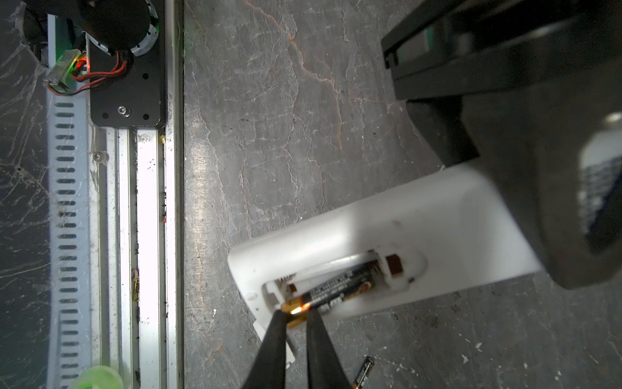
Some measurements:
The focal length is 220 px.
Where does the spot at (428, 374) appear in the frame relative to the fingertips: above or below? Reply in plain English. The spot at (428, 374) appears below the fingertips in the frame.
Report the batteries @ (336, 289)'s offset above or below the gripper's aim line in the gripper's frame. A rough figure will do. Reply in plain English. The up/down move of the end effector in its own frame that lines it up with the batteries @ (336, 289) is 1 cm up.
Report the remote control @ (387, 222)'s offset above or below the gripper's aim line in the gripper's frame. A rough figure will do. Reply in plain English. The up/down move of the end effector in its own frame that lines it up with the remote control @ (387, 222) is 4 cm up.
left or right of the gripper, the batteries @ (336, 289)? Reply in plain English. In this image, the batteries @ (336, 289) sit on the gripper's right.
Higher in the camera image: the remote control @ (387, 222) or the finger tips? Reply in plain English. The remote control @ (387, 222) is higher in the camera image.
